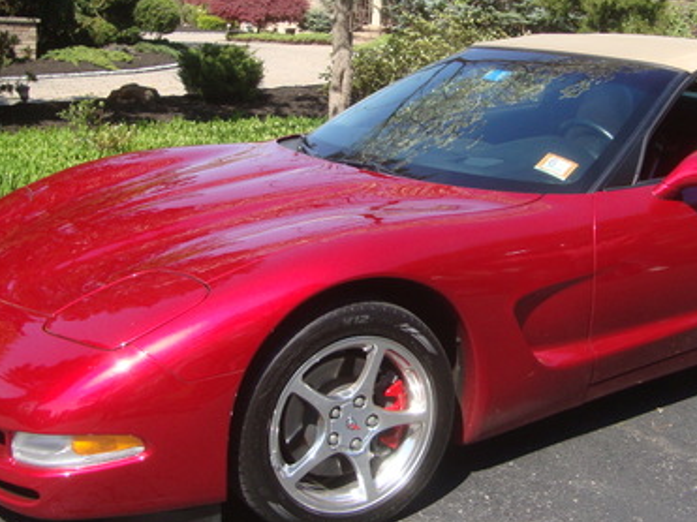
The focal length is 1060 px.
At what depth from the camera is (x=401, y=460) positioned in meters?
3.05

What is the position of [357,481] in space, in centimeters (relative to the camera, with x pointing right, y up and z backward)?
(3, -62, -299)

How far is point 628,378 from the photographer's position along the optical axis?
355 cm

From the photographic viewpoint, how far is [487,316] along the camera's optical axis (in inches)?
121

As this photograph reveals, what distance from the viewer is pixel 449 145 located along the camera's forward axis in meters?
3.77

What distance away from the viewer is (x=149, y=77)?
2004 centimetres

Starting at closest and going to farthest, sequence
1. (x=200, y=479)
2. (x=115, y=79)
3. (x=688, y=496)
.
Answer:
(x=200, y=479)
(x=688, y=496)
(x=115, y=79)

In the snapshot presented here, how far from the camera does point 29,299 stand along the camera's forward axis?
289 centimetres

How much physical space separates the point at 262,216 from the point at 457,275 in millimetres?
612

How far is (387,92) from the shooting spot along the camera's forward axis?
4397 mm

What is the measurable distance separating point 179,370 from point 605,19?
50.6 feet

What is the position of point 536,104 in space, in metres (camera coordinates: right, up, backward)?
(0.69, 0.58, -3.85)

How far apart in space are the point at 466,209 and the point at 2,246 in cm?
141

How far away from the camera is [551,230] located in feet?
10.6

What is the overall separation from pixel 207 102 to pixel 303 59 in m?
12.6

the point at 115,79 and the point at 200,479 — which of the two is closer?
the point at 200,479

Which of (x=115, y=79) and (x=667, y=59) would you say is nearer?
(x=667, y=59)

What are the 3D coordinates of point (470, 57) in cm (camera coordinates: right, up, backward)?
(51, 86, -442)

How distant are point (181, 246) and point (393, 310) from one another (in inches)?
24.3

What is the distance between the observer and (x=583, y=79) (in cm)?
392

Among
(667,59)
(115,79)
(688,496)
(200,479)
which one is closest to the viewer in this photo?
(200,479)

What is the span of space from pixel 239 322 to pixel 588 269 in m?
1.21
